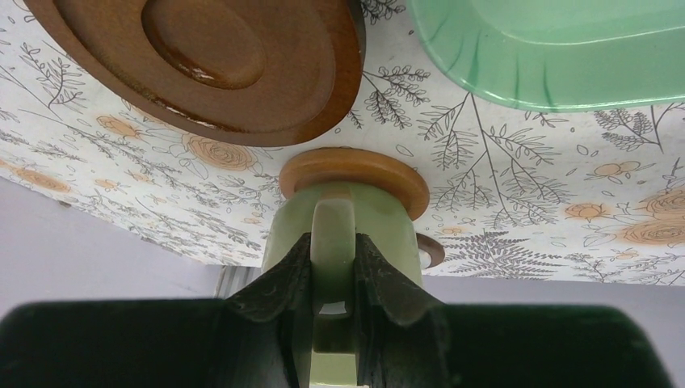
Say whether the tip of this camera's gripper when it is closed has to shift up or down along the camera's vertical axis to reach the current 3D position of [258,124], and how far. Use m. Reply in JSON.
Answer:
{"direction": "up", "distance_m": 0.050}

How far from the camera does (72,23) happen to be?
0.114 meters

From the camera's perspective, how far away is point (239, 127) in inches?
6.12

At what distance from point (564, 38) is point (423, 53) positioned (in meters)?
0.041

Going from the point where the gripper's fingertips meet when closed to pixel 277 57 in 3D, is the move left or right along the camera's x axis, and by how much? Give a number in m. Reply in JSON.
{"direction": "left", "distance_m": 0.020}

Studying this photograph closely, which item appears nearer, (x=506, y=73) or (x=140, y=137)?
(x=506, y=73)

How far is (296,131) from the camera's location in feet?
0.488

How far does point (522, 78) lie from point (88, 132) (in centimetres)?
22.5

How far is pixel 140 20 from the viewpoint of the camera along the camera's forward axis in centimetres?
11.1

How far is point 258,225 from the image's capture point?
0.998 feet

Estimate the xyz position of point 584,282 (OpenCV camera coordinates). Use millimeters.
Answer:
(233, 82, 333)

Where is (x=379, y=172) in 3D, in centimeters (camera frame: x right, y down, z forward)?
(1.8, -1.3, 17.4)

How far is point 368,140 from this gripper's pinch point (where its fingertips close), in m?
0.051

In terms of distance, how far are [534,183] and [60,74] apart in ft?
0.762

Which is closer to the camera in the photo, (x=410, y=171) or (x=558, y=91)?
(x=558, y=91)

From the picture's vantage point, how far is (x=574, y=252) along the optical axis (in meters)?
0.250

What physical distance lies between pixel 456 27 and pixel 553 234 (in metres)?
0.187

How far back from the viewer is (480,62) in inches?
3.89

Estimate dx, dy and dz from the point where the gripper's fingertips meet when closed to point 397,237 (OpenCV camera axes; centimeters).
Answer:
(2.8, 0.0, 1.9)

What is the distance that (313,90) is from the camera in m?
0.127

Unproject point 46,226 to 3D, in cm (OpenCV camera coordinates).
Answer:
(-28.2, 2.7, 32.6)

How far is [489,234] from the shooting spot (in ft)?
0.800

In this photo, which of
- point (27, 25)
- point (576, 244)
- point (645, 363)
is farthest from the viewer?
point (576, 244)

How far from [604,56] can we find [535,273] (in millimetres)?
255

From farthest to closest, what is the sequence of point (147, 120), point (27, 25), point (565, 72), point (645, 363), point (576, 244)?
point (576, 244) → point (147, 120) → point (27, 25) → point (565, 72) → point (645, 363)

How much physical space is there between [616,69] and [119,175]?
289mm
